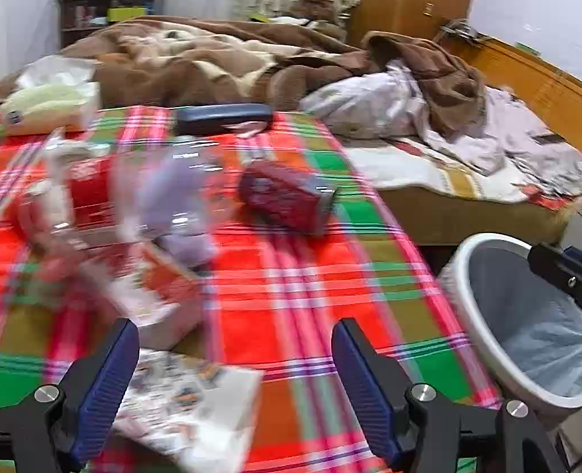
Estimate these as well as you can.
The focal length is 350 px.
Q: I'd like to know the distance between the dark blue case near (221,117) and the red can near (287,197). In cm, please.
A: about 21.1 cm
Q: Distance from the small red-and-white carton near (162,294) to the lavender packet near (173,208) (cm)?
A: about 5.1 cm
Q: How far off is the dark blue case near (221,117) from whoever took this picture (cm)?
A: about 44.1 cm
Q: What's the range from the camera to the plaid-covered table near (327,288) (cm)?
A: about 27.6 cm
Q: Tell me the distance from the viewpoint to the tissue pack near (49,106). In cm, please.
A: about 35.7 cm
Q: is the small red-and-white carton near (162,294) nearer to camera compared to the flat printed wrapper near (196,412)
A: no
